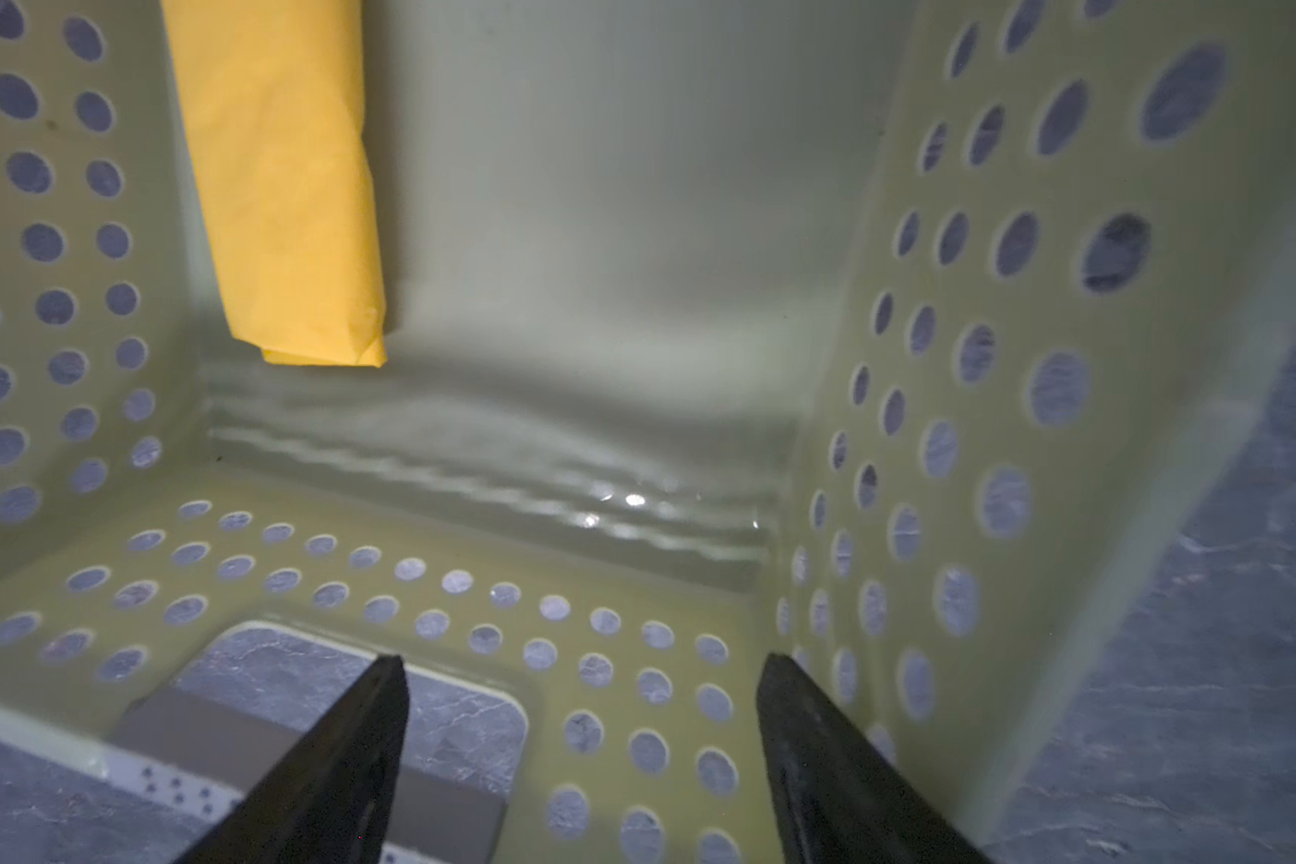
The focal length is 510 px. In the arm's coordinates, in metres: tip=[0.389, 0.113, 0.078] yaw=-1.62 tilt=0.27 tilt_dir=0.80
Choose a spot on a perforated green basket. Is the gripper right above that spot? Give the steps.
Perforated green basket: at (118, 492)
Going straight down, the gripper lands at: (618, 508)
Gap right in the picture ≈ -0.150 m
Gap up in the picture ≈ 0.005 m
Picture right, in the arm's axes = (cos(yaw), sin(yaw)) = (cos(-1.62), sin(-1.62)) = (-0.049, -0.999)
Picture up, in the arm's axes = (-sin(yaw), cos(yaw)) = (0.999, -0.049)
Move = gap right · picture right + gap up · picture up = -0.150 · (-0.049, -0.999) + 0.005 · (0.999, -0.049) = (0.012, 0.150) m
Goal = tip + move = (0.389, 0.113) + (0.012, 0.150) = (0.401, 0.263) m
Length of the move = √(0.012² + 0.150²) = 0.150 m
Lined up (within 0.02 m)? 0.150 ≥ 0.02, so no
